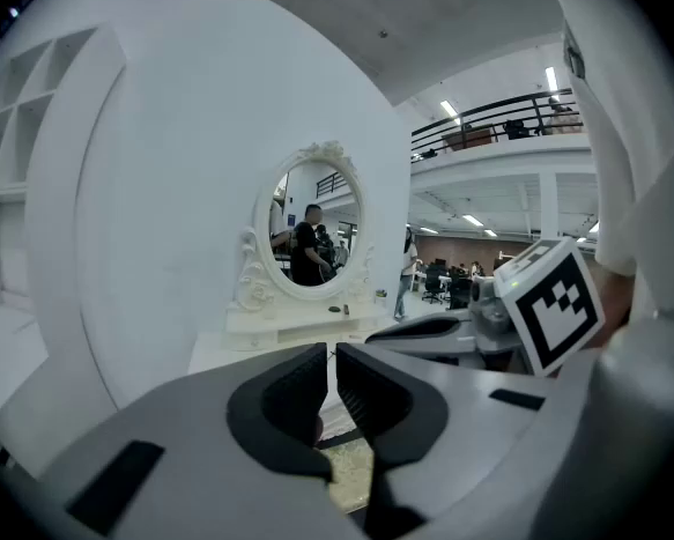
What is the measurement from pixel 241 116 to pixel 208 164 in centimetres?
23.7

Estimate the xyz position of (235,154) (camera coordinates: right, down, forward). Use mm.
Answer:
(-376, -428, 512)

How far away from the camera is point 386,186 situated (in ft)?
3.416

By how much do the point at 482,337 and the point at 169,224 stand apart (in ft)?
2.612

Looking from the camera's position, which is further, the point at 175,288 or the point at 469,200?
the point at 469,200

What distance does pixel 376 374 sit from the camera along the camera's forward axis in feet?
0.239

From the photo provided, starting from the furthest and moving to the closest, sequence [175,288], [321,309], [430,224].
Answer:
[430,224], [321,309], [175,288]

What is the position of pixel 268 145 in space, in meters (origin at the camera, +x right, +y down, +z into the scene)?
(-0.269, -0.496, 0.569)

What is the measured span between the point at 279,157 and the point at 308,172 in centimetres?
14.4

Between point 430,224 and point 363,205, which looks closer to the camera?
point 363,205

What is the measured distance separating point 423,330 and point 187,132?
0.860m

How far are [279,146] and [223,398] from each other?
0.799m

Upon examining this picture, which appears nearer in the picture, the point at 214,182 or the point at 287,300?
the point at 214,182

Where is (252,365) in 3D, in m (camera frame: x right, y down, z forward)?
(-0.039, 0.046, 0.072)

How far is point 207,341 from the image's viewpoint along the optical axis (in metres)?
0.539

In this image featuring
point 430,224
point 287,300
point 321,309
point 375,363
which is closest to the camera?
point 375,363

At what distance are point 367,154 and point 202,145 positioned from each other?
824mm

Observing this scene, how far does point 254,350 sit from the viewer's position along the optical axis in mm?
560

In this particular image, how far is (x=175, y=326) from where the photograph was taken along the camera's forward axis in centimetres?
50.1

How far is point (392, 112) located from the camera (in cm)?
100.8

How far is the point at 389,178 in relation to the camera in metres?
1.045

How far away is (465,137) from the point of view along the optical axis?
1.999m

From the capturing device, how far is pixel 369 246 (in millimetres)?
978
